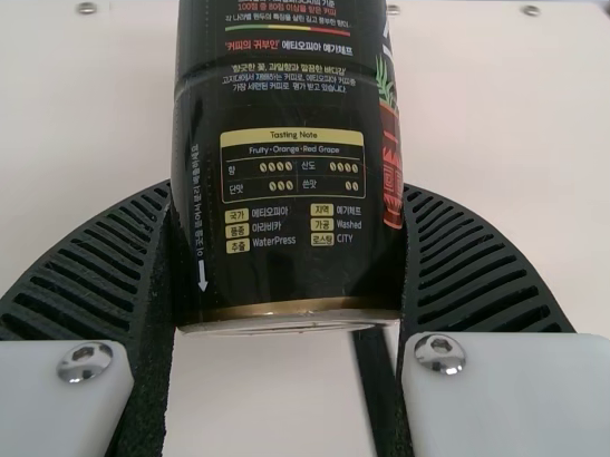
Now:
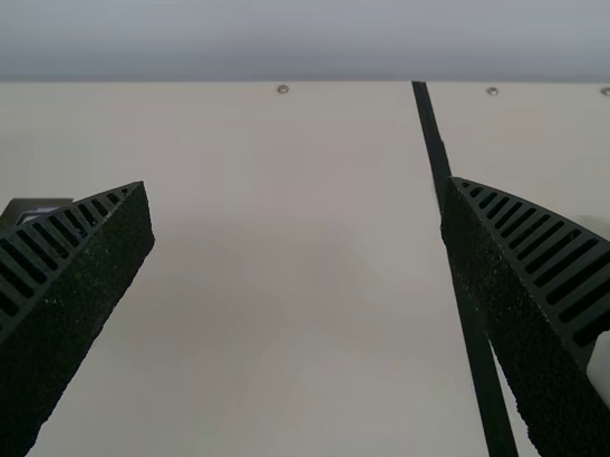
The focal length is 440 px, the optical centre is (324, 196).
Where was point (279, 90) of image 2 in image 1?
[81, 11]
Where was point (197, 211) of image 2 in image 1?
out of view
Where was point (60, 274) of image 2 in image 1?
on the gripper
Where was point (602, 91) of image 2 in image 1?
[525, 10]
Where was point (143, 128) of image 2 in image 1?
out of view
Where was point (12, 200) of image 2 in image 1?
out of view
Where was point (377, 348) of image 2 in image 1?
[221, 446]
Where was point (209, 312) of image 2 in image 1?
out of view
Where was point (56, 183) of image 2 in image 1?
out of view
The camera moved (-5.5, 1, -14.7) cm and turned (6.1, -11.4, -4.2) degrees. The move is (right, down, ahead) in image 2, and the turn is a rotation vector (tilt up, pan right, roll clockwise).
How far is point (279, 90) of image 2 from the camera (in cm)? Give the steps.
In image 1: (81, 11)
Lens distortion: small
Corrected for the turn = (81, 11) rotated by (-6.1, 11.4, 4.2) degrees = (202, 64)
Parallax in x = 202 - 279 = -77 px
Pixels from centre = 202 - 324 = -122 px
Depth = (focal length × move right - pixels from centre × move ahead) / parallax = (440 × (-5.5) - (-122) × (-14.7)) / (-77) = (-2420 - 1793.4) / (-77) = -4213.4 / (-77) = 54.7 cm
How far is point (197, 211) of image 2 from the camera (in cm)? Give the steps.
In image 1: out of view, so can't triangulate
Depth ≈ 41.0 cm
